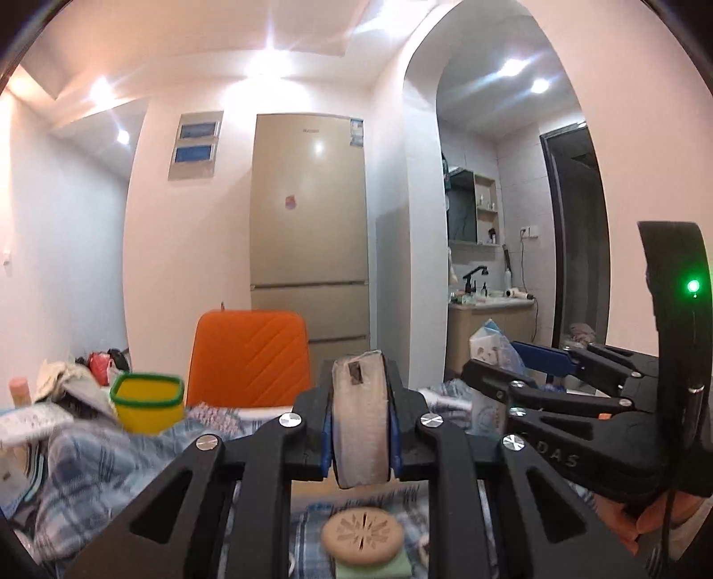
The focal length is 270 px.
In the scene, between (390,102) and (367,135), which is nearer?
(390,102)

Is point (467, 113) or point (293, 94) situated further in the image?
point (467, 113)

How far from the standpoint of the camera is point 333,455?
0.080 metres

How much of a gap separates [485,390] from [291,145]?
1233mm

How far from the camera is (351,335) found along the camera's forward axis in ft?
3.994

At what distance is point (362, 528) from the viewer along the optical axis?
0.203 metres

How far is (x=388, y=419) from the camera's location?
0.276ft

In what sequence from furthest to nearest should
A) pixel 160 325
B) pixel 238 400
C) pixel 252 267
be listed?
pixel 160 325, pixel 252 267, pixel 238 400

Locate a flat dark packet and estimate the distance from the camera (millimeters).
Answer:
(360, 427), 82 millimeters

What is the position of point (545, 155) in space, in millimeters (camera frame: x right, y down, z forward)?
(1502, -1123, 1553)

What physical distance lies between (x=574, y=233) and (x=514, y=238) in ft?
2.184

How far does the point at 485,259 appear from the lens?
2045 millimetres

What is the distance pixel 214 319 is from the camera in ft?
2.320

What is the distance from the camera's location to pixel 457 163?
192.3 centimetres

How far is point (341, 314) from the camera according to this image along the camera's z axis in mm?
1195

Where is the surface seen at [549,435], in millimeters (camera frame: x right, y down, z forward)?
(76, 54, 77)

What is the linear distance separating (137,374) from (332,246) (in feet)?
3.022

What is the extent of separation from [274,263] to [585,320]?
289.0cm
